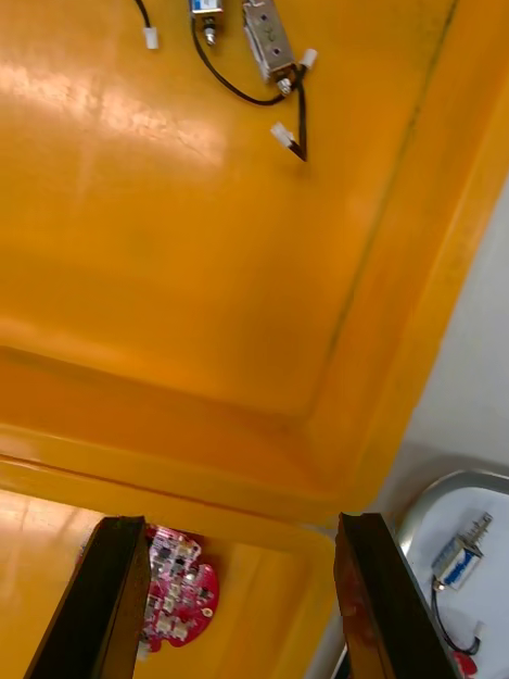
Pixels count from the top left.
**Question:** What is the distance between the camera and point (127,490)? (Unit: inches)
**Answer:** ~7.2 in

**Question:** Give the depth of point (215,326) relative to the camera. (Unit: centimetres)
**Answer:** ~23.4 cm

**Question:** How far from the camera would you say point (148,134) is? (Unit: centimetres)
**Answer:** ~20.5 cm

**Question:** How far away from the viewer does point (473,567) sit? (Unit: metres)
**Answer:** ~0.273 m

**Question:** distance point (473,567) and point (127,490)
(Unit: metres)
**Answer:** ~0.227 m

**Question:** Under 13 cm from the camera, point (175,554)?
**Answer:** no

